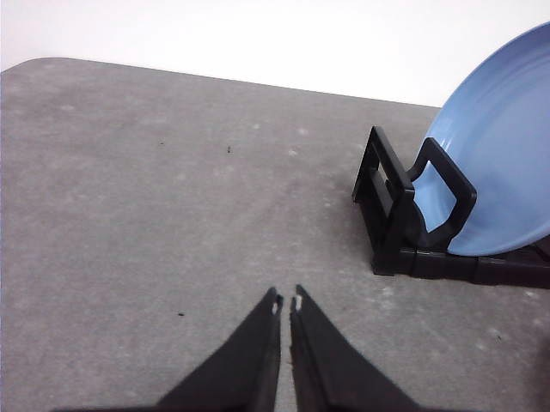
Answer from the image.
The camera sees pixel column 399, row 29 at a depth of 64.6 centimeters.
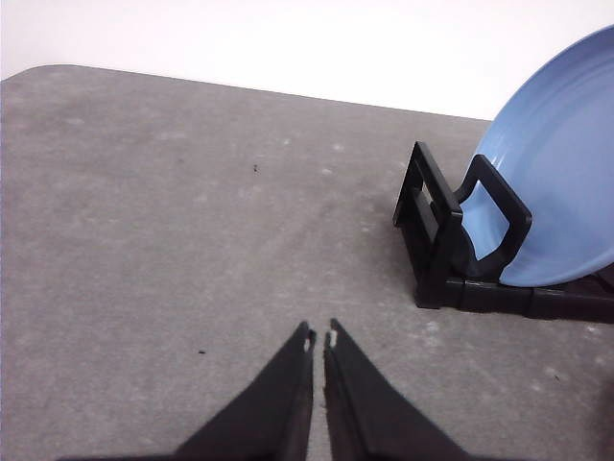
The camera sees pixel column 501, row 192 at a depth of 31.8 centimeters.
